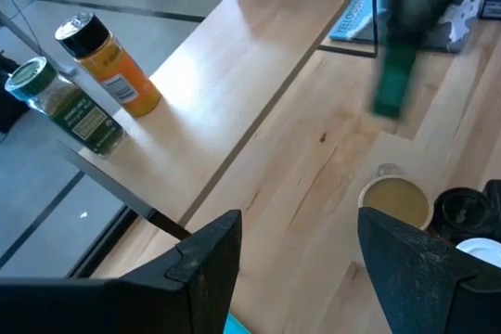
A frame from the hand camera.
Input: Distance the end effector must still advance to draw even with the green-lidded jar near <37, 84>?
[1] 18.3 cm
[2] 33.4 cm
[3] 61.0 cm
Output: 1
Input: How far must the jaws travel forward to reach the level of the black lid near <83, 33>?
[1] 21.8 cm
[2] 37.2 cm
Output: 1
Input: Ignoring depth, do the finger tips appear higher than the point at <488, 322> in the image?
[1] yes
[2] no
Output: 1
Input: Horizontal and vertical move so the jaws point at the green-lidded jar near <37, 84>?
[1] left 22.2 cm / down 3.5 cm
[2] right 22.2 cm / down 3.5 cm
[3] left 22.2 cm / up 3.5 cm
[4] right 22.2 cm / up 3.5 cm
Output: 3
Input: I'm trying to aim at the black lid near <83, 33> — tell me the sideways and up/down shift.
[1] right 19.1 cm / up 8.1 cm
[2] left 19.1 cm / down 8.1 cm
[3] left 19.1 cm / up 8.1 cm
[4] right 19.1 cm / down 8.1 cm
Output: 3
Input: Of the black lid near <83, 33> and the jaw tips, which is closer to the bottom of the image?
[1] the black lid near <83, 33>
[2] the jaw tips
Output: 2
